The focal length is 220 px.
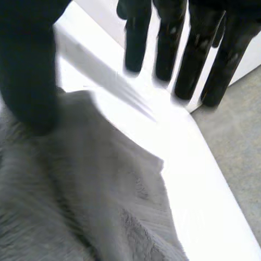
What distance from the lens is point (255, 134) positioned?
67.4 centimetres

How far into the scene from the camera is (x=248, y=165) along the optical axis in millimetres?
647

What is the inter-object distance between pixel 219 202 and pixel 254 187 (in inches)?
6.30

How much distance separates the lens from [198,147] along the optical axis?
0.681 metres

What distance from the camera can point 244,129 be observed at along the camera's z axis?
0.708 meters

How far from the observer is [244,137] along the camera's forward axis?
69.6 centimetres

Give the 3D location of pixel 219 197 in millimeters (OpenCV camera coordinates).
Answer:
(231, 173, 552)

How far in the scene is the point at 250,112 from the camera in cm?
72.0

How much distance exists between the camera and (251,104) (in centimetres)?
73.1

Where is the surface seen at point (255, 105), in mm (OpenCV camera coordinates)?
(426, -84, 719)

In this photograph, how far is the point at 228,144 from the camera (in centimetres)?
72.3

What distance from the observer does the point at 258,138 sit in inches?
26.06

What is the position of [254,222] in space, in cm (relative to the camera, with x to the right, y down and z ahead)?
(33.5, 24.9, 57.3)
